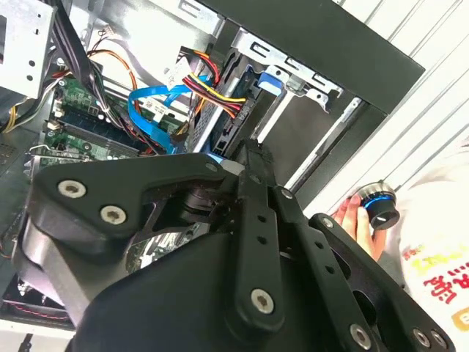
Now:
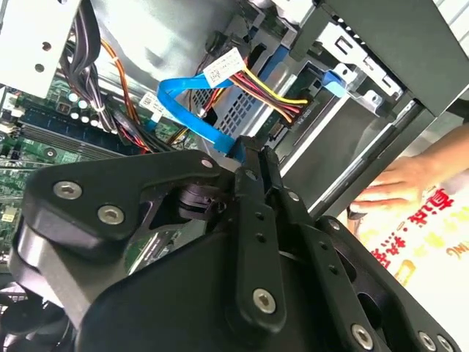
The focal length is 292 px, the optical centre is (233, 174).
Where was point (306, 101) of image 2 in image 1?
[244, 99]
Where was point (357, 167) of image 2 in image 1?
[314, 162]
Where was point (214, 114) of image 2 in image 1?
[199, 116]
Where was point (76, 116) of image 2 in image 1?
[102, 117]
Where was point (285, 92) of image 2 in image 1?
[230, 93]
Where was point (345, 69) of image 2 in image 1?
[277, 70]
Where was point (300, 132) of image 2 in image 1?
[250, 127]
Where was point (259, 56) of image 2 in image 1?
[229, 63]
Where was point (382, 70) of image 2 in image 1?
[310, 69]
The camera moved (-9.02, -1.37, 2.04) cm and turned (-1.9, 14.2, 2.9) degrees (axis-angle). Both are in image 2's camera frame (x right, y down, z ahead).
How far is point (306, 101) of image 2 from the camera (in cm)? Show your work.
Same point in image 1: (244, 99)
Lens distortion: small
With the camera's turn undone = (244, 99) rotated by (1.9, -14.2, -2.9) degrees = (166, 88)
Parallax in x = 166 - 306 = -140 px
Pixels from centre = 166 - 233 = -67 px
Depth = (focal length * move right - pixels from centre * move ahead) / parallax = (292 * (-9.02) - (-67) * 2.04) / (-140) = (-2633.84 - (-136.68)) / (-140) = -2497.16 / (-140) = 17.8 cm
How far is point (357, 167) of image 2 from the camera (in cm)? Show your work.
Same point in image 1: (314, 162)
Lens distortion: small
With the camera's turn undone = (314, 162) rotated by (1.9, -14.2, -2.9) degrees = (239, 151)
Parallax in x = 239 - 357 = -118 px
Pixels from centre = 239 - 233 = 6 px
Depth = (focal length * move right - pixels from centre * move ahead) / parallax = (292 * (-9.02) - 6 * 2.04) / (-118) = (-2633.84 - 12.24) / (-118) = -2646.08 / (-118) = 22.4 cm
